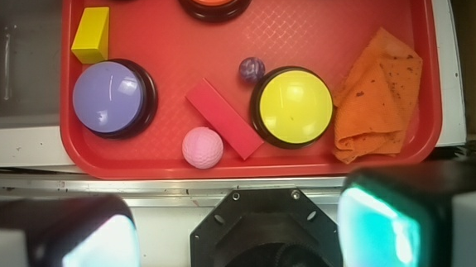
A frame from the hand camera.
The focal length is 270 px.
* **point-to-point distance the ball at pixel (x=251, y=69)–the yellow button at pixel (x=295, y=105):** 6cm
* **the yellow button est. width:** 8cm
* **the red block width (real):** 3cm
* **the red block long side:** 9cm
* **the ball grasp width:** 3cm
